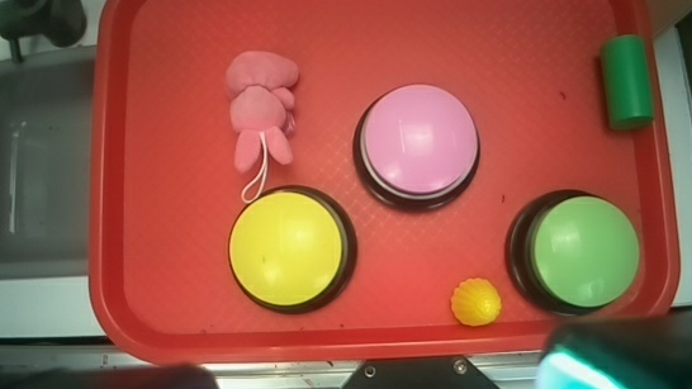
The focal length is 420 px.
<question>Suppose the frame gets spun around a half turn. Would the pink button at [418, 143] then be to the left or right of the yellow button at [290, 247]?</question>
<answer>left</answer>
<question>If a vertical line is drawn on the image halfway between the green cylinder at [626, 80] and the pink button at [418, 143], is the green cylinder at [626, 80] to its left or right?</question>
<answer>right</answer>
<question>Suppose the photo fades out column by column, beginning on the right. Is the green cylinder at [626, 80] gone before the middle of the picture?</question>
<answer>yes</answer>
<question>After a horizontal flip of the picture, which one should I tell a viewer is the leftmost, the yellow button at [290, 247] or the green button at [581, 251]?</question>
<answer>the green button</answer>
